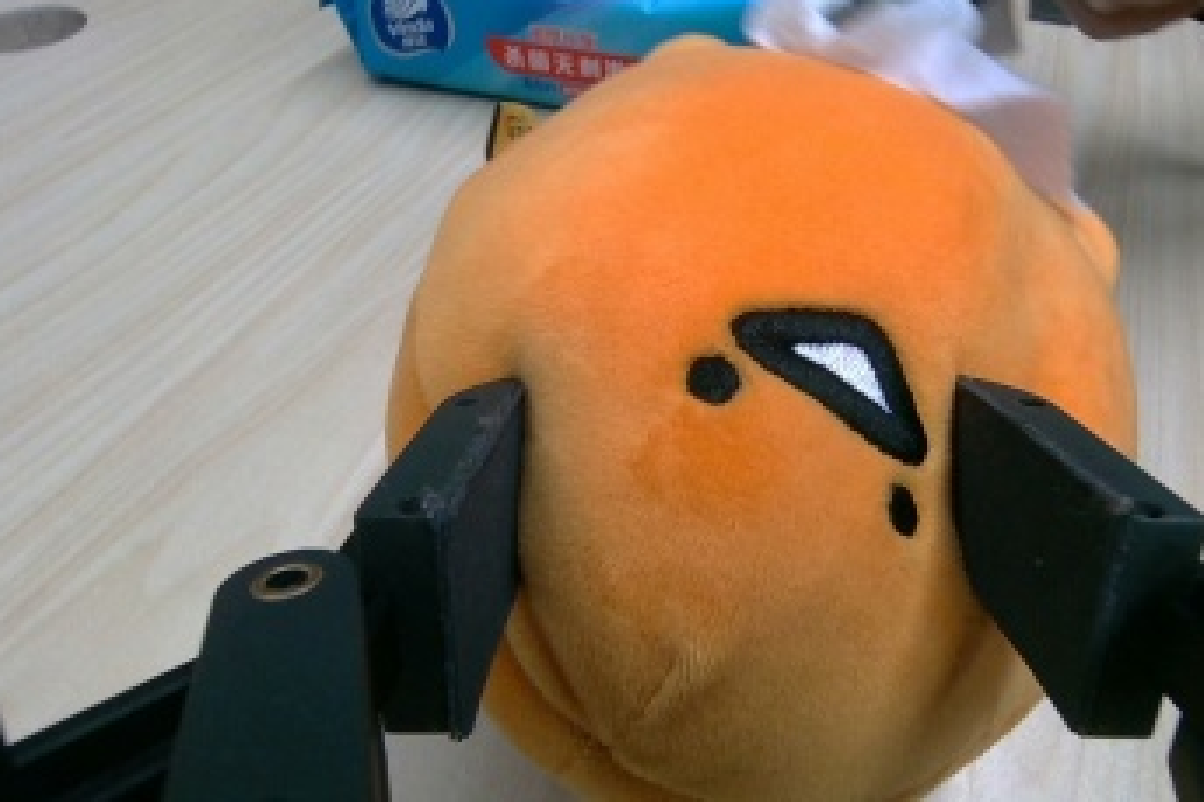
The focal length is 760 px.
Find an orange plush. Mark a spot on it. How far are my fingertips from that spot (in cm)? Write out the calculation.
Where the fingertips would meet: at (736, 432), depth ≈ 11.4 cm
Orange plush: at (757, 250), depth ≈ 8.7 cm
Forward = object depth - fingertip depth = 8.7 - 11.4 = -2.7 cm
Right of the fingertips ≈ 0.0 cm
Down from the fingertips ≈ -2.2 cm
Straight-line distance = √(forward² + right² + down²) = √((-2.7)² + 0.0² + (-2.2)²) = 3.5 cm
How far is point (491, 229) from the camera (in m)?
0.093
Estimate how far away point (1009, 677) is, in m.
0.093
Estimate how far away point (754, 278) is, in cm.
8.6
